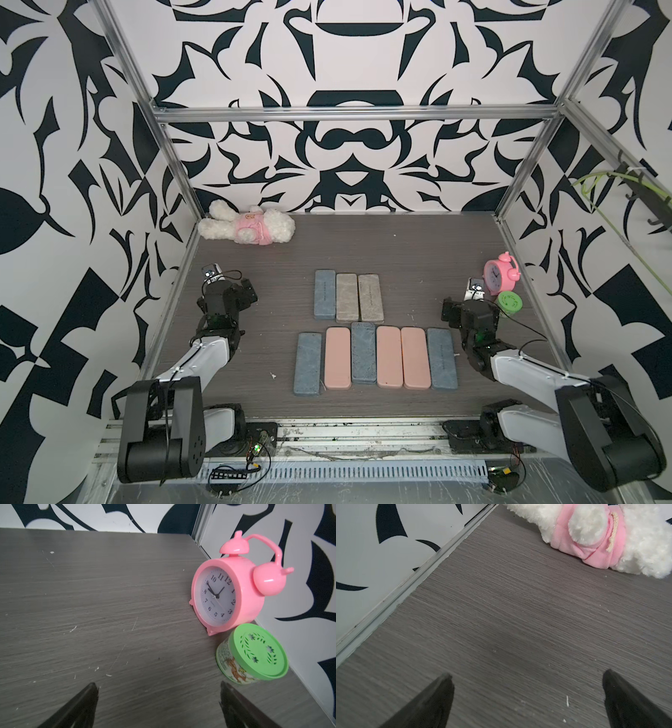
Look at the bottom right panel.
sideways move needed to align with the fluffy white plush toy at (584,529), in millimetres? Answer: right: 93 mm
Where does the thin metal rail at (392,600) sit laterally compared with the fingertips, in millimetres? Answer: left: 211 mm
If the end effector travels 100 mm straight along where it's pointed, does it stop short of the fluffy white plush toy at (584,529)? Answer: yes
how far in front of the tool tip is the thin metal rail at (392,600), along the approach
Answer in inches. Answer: 6.3 in
